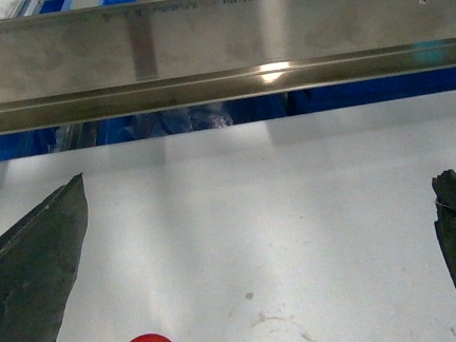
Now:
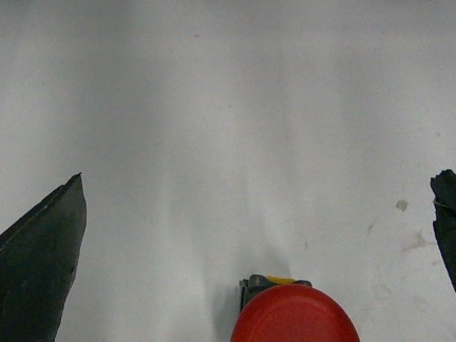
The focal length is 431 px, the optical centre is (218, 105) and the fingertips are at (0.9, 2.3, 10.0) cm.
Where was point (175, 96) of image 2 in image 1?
[102, 245]
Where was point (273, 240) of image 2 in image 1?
[167, 333]
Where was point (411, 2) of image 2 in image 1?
[252, 161]
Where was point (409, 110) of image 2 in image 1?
[252, 231]
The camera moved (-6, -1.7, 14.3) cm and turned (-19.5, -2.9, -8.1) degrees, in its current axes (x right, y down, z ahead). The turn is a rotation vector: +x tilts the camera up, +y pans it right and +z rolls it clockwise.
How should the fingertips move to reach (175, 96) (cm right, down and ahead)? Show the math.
Match in image 1: (102, 245)
Lens distortion: small
With the camera's turn undone = (102, 245) rotated by (19.5, 2.9, 8.1) degrees = (122, 78)
Disparity in x = 122 - 175 = -53 px
Pixels from centre = 122 - 218 = -96 px
Depth = (focal length * move right - pixels from centre * move ahead) / disparity = (431 * (-6) - (-96) * 14.3) / (-53) = (-2586 - (-1372.8)) / (-53) = -1213.2 / (-53) = 22.9 cm
Right of the camera = (x - centre x) * depth / focal length = (175 - 218) * 22.9 / 431 = -2.3 cm
Down from the camera = (y - centre y) * depth / focal length = (96 - 105) * 22.9 / 431 = -0.5 cm
Offset = (right, down, depth) - fingertips = (-2.3, -0.5, 22.9) - (0.9, 2.3, 10.0) = (-3.2, -2.8, 12.9) cm
Would closing now pinch that exact spot? no
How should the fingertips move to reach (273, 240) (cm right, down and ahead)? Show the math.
Match in image 1: (167, 333)
Lens distortion: small
With the camera's turn undone = (167, 333) rotated by (19.5, 2.9, 8.1) degrees = (175, 162)
Disparity in x = 175 - 273 = -98 px
Pixels from centre = 175 - 218 = -43 px
Depth = (focal length * move right - pixels from centre * move ahead) / disparity = (431 * (-6) - (-43) * 14.3) / (-98) = (-2586 - (-614.9)) / (-98) = -1971.1 / (-98) = 20.1 cm
Right of the camera = (x - centre x) * depth / focal length = (273 - 218) * 20.1 / 431 = 2.6 cm
Down from the camera = (y - centre y) * depth / focal length = (240 - 105) * 20.1 / 431 = 6.3 cm
Offset = (right, down, depth) - fingertips = (2.6, 6.3, 20.1) - (0.9, 2.3, 10.0) = (1.7, 4.0, 10.1) cm
Would closing now pinch that exact spot? no
